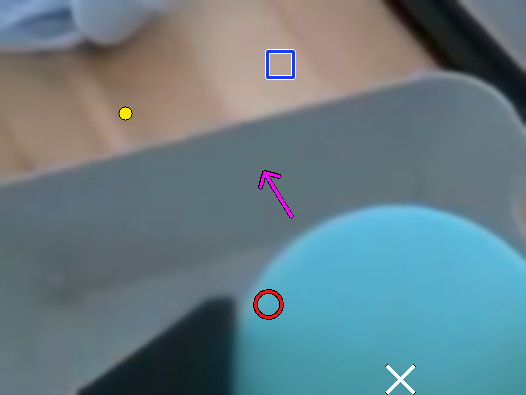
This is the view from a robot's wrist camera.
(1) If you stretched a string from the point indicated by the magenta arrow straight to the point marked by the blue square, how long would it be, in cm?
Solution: Approx. 11.4 cm.
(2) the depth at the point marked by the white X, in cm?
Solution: Approx. 9.3 cm.
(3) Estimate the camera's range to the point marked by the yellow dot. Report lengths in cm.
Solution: Approx. 36.6 cm.
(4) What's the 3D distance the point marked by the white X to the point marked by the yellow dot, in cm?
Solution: Approx. 29.0 cm.
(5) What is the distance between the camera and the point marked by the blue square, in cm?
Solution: Approx. 37.3 cm.
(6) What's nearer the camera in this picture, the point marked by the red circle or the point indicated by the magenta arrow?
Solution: The point marked by the red circle.
